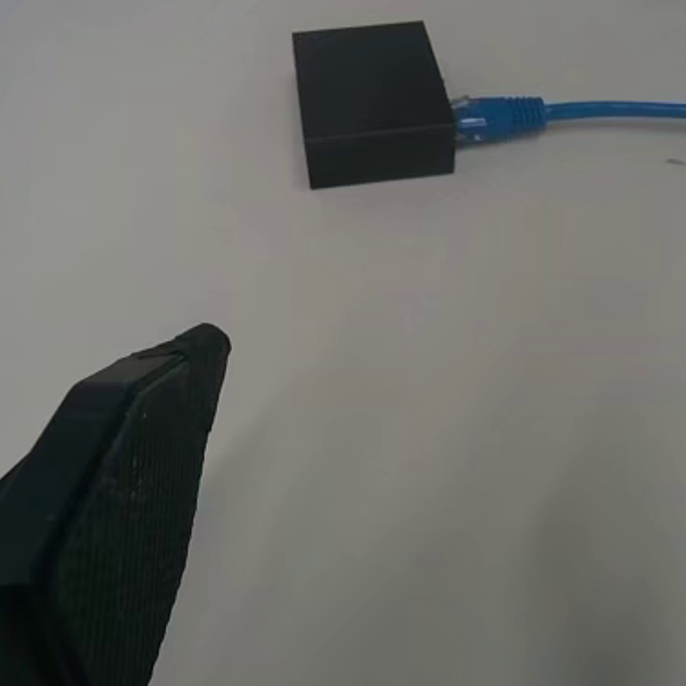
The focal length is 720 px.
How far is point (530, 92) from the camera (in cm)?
25.1
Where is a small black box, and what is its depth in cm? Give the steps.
Location: (374, 103)
Edge pixels: (302, 111), (445, 95)
Size in pixels = sqrt((445 - 302)^2 + (111 - 95)^2) = 144 px
Actual size: about 4.4 cm
Distance from the camera = focal length * actual size / size in pixels = 720 * 4.4 / 144 = 22.0 cm
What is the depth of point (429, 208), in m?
0.222
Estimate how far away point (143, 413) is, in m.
0.074
